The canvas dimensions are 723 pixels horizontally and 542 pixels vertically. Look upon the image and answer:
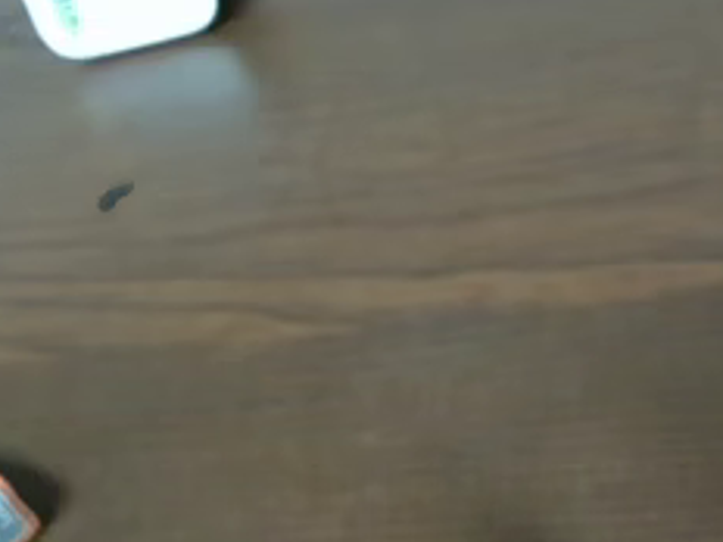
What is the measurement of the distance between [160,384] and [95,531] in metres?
0.050

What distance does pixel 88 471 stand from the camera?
297 mm

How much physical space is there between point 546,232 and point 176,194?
0.148 metres

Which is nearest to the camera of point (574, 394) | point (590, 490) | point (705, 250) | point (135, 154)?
point (590, 490)

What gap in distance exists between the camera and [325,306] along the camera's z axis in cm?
32.0

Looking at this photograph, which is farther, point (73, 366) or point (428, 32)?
point (428, 32)

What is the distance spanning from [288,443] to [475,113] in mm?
154

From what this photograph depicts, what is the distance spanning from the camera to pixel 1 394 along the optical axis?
0.333 metres

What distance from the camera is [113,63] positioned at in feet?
1.593

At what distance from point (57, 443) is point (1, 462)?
1.7 centimetres

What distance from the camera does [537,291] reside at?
0.300 meters

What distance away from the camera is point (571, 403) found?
0.877 ft

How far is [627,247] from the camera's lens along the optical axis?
30.3cm

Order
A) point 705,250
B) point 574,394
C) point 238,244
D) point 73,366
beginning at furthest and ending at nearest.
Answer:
point 238,244
point 73,366
point 705,250
point 574,394

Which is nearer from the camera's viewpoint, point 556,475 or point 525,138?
point 556,475

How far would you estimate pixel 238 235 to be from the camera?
0.360m

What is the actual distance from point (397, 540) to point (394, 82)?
210 millimetres

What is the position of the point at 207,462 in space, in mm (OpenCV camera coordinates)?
(-42, 53, 288)

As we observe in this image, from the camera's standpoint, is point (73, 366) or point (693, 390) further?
point (73, 366)

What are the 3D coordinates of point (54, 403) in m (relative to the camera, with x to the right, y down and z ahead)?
(-0.093, 0.040, 0.322)

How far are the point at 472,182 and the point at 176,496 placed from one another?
142 mm

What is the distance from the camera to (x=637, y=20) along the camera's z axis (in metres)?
0.392

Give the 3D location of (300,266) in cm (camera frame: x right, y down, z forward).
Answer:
(-1.9, -0.2, 33.7)
